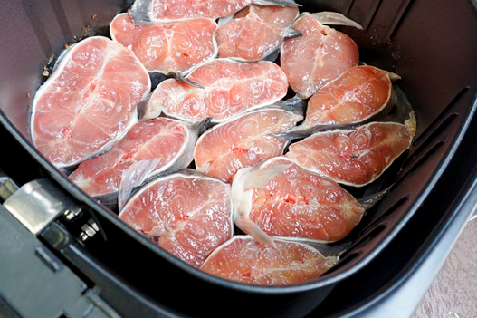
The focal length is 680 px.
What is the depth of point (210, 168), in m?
0.375
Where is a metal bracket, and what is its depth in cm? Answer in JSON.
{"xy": [37, 204], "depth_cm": 27.7}
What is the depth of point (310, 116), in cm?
39.0
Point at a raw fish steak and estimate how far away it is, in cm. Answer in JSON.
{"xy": [193, 2], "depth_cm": 41.5}
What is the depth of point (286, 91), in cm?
39.8
